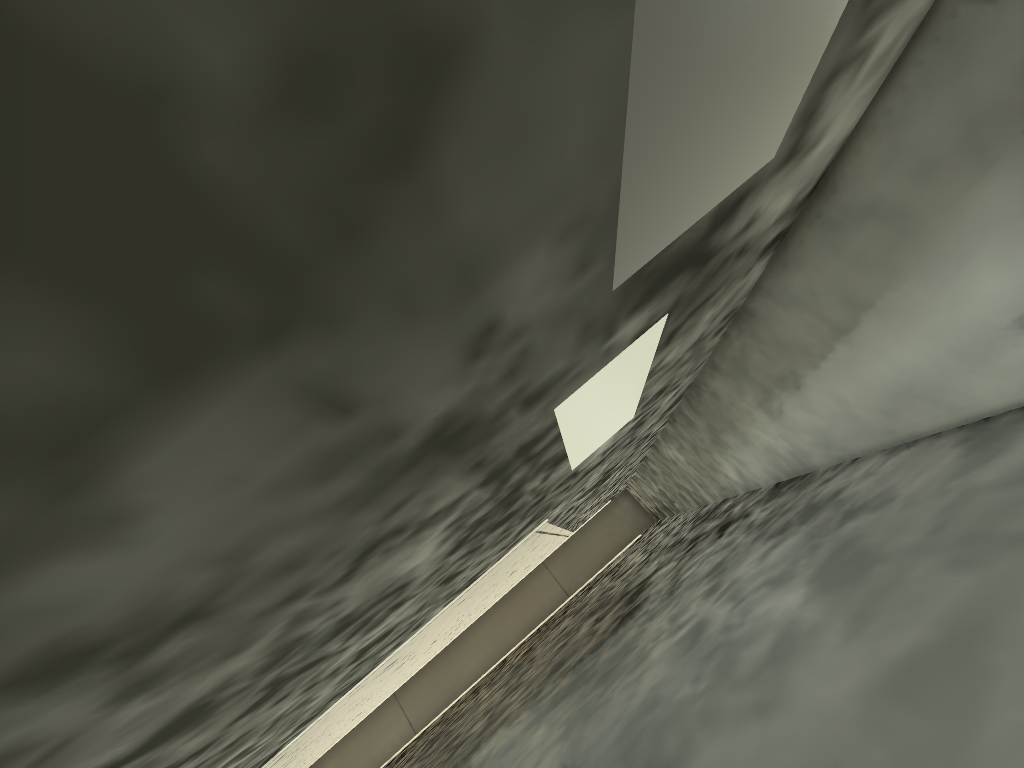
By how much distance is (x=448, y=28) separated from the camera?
0.047 meters

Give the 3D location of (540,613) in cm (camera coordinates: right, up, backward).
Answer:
(8.0, -64.5, -124.5)

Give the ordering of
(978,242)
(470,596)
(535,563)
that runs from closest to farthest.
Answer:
(978,242) < (470,596) < (535,563)

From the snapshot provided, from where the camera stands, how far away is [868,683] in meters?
0.119

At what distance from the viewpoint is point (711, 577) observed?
32.3 centimetres

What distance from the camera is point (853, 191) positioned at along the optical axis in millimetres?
183

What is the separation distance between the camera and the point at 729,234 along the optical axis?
16.3cm

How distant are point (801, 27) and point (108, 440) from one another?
14.2 centimetres

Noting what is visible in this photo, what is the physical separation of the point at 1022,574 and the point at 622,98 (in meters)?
0.150

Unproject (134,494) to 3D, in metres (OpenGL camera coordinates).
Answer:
(-0.057, -0.017, -0.066)

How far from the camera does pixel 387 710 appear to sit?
1230 millimetres

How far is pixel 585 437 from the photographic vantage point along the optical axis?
10.84 inches

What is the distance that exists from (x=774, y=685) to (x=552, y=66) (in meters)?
0.190

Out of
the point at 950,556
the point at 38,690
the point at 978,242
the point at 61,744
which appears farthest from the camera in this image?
the point at 978,242

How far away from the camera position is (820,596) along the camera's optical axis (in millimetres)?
178

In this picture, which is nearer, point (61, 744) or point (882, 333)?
point (61, 744)

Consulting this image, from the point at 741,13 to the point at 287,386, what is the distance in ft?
0.325

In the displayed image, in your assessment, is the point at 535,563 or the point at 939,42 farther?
the point at 535,563

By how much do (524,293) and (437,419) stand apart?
41 mm

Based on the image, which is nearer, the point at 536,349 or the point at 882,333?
the point at 536,349

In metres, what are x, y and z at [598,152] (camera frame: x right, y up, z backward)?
(0.015, 0.041, -0.079)

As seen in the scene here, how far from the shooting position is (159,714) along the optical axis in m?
0.143

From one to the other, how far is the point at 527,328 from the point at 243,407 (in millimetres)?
65
